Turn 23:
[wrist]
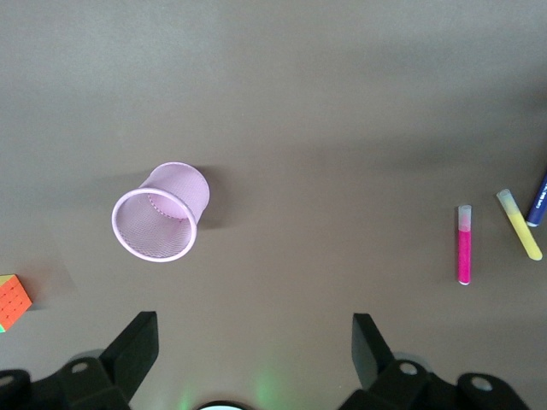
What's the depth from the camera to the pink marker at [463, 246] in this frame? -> 46.8 cm
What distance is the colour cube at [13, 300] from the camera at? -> 49.1 cm
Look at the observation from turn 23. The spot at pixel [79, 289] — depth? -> 51.3 cm
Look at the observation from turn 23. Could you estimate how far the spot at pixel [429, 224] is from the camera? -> 46.2 cm
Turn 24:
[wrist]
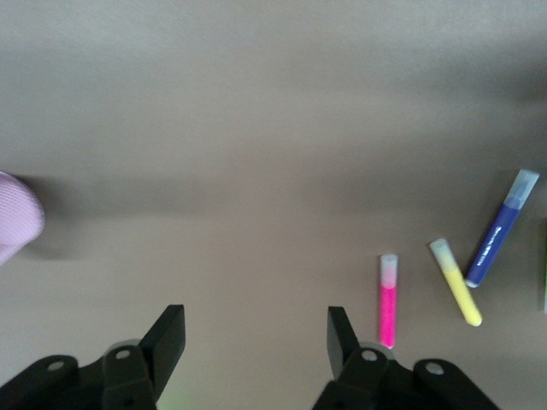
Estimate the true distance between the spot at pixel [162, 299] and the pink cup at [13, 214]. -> 16.1 cm
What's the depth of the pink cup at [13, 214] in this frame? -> 28.2 cm
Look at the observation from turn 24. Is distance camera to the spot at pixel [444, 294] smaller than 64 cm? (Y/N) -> Y
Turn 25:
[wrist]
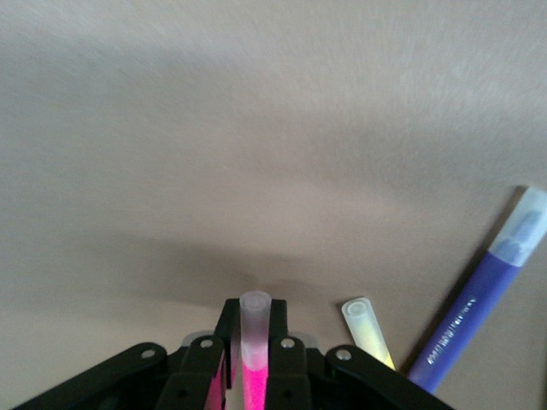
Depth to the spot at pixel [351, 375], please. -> 10.0 cm
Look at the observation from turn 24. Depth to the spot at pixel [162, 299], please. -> 36.5 cm
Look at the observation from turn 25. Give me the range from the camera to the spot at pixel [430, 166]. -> 15.1 cm
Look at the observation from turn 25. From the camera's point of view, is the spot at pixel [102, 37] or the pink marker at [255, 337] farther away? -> the pink marker at [255, 337]
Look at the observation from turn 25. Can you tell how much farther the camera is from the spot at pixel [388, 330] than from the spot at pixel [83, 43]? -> 4.5 cm
